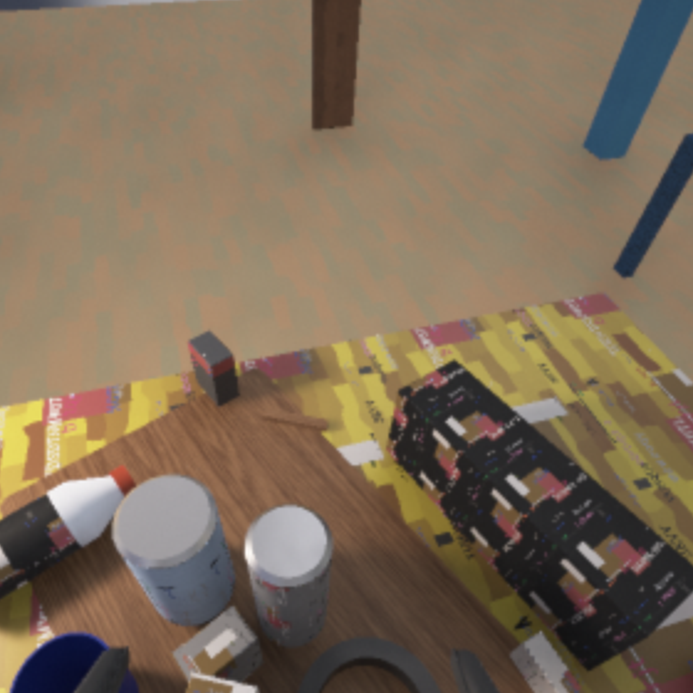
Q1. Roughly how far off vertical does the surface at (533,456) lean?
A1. 90 deg

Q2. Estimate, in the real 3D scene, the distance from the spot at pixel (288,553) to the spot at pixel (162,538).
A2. 8.1 centimeters

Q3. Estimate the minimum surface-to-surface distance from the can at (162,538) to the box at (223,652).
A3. 2.2 centimeters

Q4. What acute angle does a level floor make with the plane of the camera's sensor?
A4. 45 deg

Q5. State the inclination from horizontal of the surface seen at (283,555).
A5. 0 deg

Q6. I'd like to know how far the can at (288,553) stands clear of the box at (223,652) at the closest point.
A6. 1.2 centimeters

